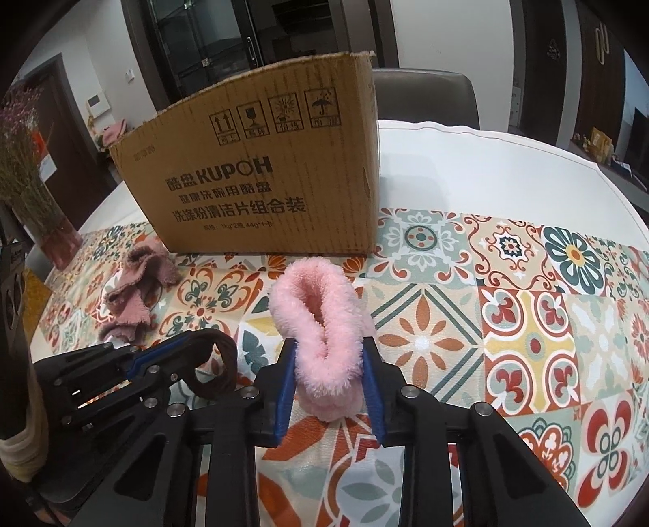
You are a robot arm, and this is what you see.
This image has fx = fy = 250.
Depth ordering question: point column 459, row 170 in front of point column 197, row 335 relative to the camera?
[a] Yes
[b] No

b

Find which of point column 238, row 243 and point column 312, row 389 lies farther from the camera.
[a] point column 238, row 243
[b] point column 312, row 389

a

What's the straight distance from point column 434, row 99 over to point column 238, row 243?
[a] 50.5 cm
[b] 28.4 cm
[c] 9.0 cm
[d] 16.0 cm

a

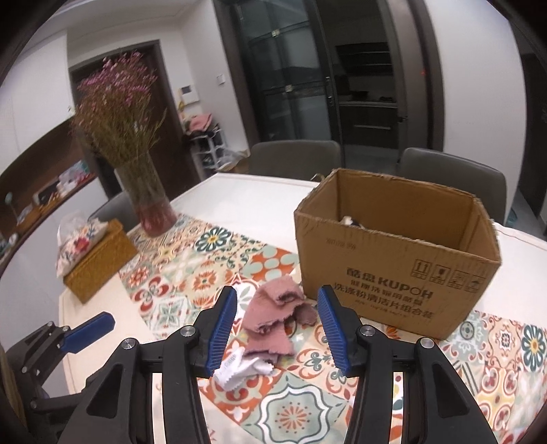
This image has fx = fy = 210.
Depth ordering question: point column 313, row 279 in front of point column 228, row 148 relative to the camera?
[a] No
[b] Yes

b

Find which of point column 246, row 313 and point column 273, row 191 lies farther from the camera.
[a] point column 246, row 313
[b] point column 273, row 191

b

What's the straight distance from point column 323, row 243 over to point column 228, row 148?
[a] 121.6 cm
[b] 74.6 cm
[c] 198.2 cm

c

